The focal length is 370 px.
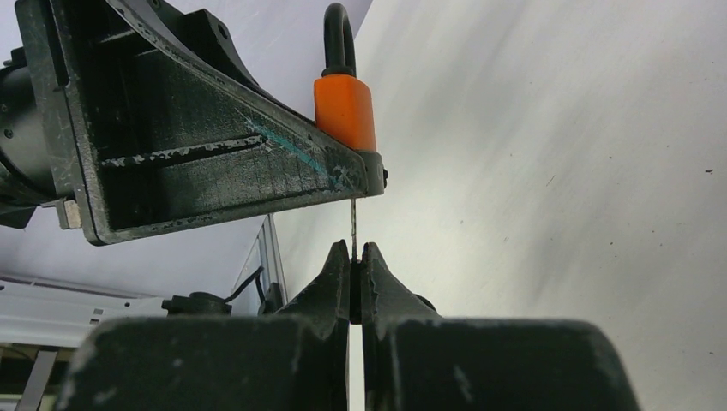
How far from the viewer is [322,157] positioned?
0.115 meters

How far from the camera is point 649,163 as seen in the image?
175mm

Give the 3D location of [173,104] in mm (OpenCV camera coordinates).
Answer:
(-61, -33, 119)

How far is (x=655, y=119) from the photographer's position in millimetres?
178

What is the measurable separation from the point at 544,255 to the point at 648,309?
2.20 inches

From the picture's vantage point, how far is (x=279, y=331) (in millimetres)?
34

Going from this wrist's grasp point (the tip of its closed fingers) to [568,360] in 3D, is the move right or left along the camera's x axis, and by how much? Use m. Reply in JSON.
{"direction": "right", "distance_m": 0.020}

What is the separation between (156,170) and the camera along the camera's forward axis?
12.1cm

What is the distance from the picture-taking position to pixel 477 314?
236 millimetres

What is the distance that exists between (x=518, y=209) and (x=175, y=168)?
19.6 centimetres

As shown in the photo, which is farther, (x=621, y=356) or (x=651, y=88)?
(x=651, y=88)

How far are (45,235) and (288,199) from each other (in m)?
0.771

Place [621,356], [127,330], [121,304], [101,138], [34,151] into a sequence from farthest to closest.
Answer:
[121,304]
[621,356]
[34,151]
[101,138]
[127,330]

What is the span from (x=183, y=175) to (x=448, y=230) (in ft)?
0.675

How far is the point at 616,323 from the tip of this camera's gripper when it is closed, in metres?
0.125

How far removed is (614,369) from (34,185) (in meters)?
0.190

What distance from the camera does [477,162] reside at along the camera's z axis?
0.277m

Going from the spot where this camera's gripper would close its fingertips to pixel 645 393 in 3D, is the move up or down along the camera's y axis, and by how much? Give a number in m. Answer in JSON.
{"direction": "down", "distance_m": 0.060}

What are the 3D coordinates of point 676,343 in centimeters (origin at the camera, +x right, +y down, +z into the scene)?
(12.6, 5.5, 14.7)

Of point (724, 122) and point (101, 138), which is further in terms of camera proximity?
point (724, 122)

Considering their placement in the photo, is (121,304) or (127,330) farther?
(121,304)

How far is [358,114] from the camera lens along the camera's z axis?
12.2 cm

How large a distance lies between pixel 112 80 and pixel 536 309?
8.60 inches

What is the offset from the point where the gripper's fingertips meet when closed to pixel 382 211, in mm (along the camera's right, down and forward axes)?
(23, -12, 223)

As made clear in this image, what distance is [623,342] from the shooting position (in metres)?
0.163

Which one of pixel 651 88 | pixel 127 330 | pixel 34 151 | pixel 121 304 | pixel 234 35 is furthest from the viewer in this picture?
pixel 234 35

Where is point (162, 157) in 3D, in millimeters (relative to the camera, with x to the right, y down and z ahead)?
(-64, -16, 119)
